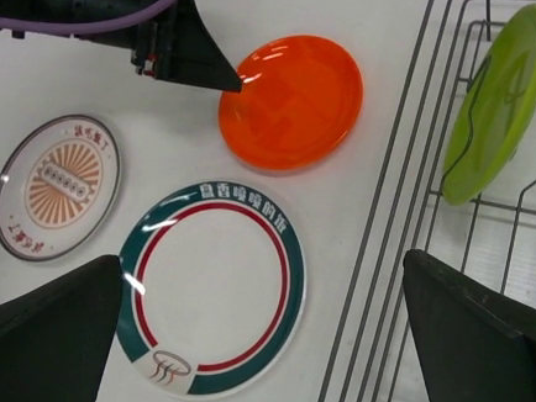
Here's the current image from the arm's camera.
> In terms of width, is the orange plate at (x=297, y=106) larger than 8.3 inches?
No.
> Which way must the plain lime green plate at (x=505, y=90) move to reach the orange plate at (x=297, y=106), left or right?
Left.
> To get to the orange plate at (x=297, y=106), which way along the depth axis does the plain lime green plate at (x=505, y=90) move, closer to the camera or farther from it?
Farther.
